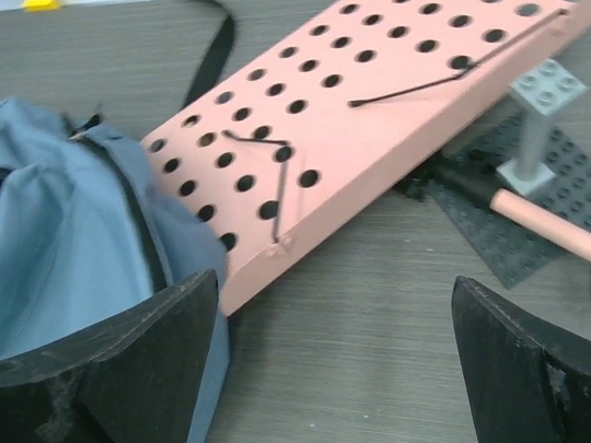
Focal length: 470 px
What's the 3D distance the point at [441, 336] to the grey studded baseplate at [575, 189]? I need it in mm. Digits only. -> 168
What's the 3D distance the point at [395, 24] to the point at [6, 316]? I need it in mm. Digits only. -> 433
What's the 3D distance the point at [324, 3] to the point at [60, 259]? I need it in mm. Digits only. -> 403
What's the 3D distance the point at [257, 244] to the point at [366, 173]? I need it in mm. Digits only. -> 104
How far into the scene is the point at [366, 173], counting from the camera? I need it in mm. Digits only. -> 339
